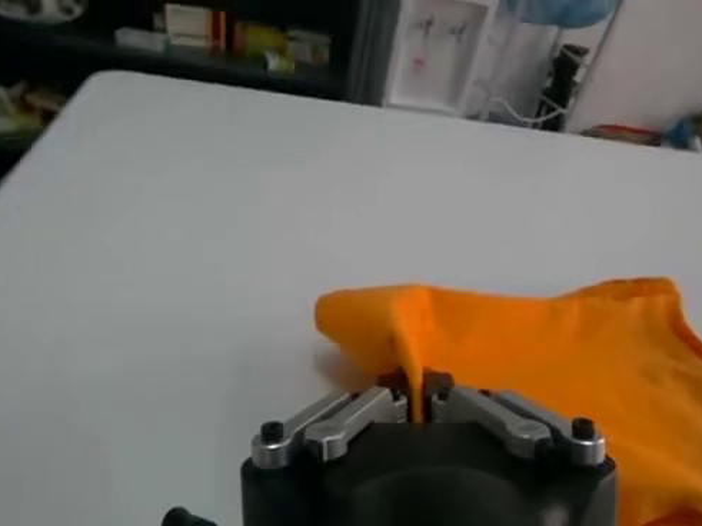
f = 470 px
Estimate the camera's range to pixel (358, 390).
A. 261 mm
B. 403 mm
A. 261 mm

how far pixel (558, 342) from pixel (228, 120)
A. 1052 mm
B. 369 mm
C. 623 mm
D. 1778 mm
B. 369 mm

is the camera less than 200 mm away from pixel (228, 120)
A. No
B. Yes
A. No

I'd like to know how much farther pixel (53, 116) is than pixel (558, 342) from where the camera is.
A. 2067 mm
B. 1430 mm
B. 1430 mm

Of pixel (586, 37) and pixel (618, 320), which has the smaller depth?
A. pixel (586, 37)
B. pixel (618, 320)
B. pixel (618, 320)

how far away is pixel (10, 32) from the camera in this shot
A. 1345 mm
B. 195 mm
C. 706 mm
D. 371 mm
A. 1345 mm

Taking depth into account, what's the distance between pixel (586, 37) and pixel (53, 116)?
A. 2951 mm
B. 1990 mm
B. 1990 mm

